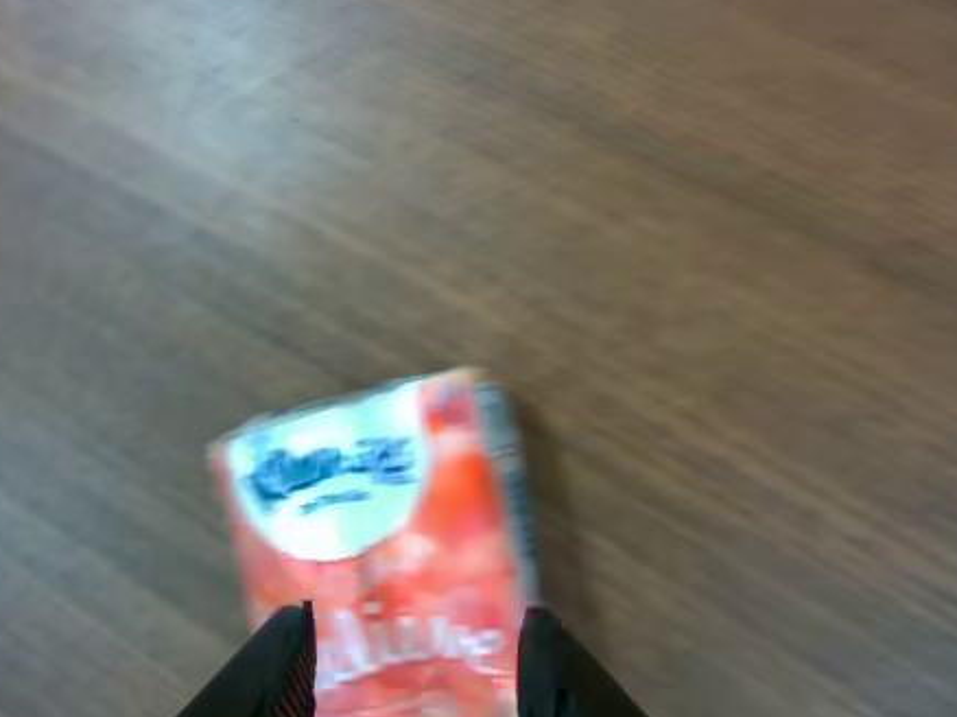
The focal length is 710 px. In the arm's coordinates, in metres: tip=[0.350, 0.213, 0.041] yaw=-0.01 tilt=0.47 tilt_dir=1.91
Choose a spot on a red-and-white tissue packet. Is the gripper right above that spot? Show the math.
Red-and-white tissue packet: at (381, 538)
Going straight down, the gripper lands at: (436, 596)
Offset right in the image ≈ -0.010 m
Offset up in the image ≈ 0.009 m
Image right, in the arm's axes = (cos(yaw), sin(yaw)) = (cos(-0.01), sin(-0.01)) = (1.000, -0.010)
Image up, in the arm's axes = (-sin(yaw), cos(yaw)) = (0.010, 1.000)
Move = offset right × image right + offset up × image up = -0.010 × (1.000, -0.010) + 0.009 × (0.010, 1.000) = (-0.010, 0.009) m
Goal = tip + move = (0.350, 0.213) + (-0.010, 0.009) = (0.340, 0.222) m
Distance to move = √((-0.010)² + 0.009²) = 0.013 m
Lined up (within 0.02 m)? 0.013 < 0.02, so yes
